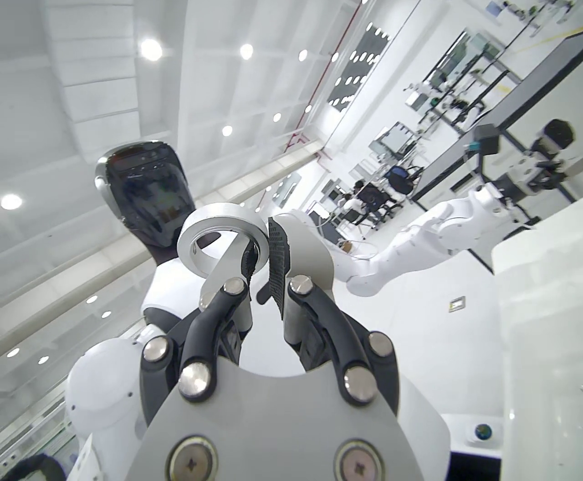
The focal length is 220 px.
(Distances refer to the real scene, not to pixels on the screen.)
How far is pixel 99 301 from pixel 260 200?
444.7cm

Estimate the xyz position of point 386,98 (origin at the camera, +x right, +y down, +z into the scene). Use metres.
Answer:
(2.259, -2.894, 4.457)

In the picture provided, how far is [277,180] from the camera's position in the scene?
231.51 inches

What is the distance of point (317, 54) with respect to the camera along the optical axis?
14.578 ft

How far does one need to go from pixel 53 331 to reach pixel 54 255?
1369mm

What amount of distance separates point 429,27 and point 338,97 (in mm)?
2334

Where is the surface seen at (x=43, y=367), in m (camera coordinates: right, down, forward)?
(-4.467, 2.532, 3.795)

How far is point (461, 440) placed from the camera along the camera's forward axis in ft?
1.835

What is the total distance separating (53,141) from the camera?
2308 millimetres

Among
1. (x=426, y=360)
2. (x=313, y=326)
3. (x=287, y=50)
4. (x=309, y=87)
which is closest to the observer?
(x=313, y=326)

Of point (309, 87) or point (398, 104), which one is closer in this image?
point (398, 104)

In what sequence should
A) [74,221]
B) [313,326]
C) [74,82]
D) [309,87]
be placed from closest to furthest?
[313,326]
[74,82]
[74,221]
[309,87]

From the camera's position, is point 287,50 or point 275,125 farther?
point 275,125

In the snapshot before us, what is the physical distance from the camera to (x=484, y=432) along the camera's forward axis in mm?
520

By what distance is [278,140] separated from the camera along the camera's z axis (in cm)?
569.9

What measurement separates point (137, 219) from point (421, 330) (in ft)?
6.000

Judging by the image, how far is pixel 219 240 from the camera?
433mm

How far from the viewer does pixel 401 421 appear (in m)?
0.347

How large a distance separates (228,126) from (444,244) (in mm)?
4382

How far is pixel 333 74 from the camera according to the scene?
5056 mm

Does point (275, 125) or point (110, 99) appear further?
point (275, 125)

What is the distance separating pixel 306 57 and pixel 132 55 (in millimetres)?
3332

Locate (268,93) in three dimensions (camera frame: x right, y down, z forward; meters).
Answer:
(-0.236, -2.778, 4.242)
